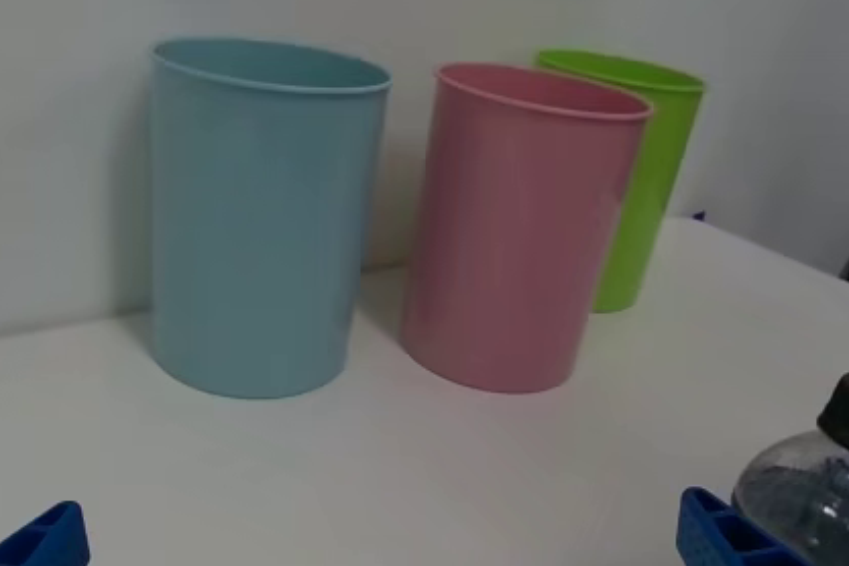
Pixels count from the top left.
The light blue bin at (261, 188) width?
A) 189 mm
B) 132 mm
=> B
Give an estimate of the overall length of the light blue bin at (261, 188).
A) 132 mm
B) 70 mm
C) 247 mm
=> C
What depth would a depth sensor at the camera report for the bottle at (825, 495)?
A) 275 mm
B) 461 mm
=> A
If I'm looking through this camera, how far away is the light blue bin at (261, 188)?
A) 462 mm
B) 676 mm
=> A
